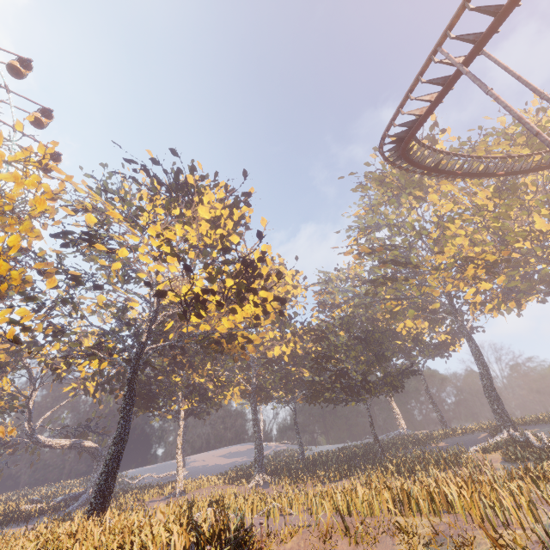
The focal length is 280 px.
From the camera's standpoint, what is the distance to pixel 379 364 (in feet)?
111

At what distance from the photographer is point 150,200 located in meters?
26.1

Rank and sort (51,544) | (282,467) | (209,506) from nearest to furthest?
(51,544)
(209,506)
(282,467)

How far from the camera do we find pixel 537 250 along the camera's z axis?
1070 inches

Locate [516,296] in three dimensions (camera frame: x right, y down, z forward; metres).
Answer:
(27.71, 2.41, 31.50)

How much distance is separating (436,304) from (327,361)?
15785 millimetres

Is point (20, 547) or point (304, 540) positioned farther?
point (20, 547)

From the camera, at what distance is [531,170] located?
78.3 feet

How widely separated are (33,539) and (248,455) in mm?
68478

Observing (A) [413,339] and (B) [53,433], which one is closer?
(A) [413,339]

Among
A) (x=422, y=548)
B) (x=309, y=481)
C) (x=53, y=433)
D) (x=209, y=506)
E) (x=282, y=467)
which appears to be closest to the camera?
(x=422, y=548)

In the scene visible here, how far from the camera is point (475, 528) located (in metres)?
8.96

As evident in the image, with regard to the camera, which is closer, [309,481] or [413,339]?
[309,481]

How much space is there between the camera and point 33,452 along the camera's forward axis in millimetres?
48000

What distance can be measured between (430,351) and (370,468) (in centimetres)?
2563

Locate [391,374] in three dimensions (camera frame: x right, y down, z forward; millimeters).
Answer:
(14040, 11967, 33156)

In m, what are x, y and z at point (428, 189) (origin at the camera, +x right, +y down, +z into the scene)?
(21.91, -12.21, 39.28)

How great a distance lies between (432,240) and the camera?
33500 mm

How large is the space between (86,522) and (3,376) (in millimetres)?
37377

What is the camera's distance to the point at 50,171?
31.3 m

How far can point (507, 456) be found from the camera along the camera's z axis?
76.2 feet

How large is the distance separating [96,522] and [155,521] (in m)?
3.33

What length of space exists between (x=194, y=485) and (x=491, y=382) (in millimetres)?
41784
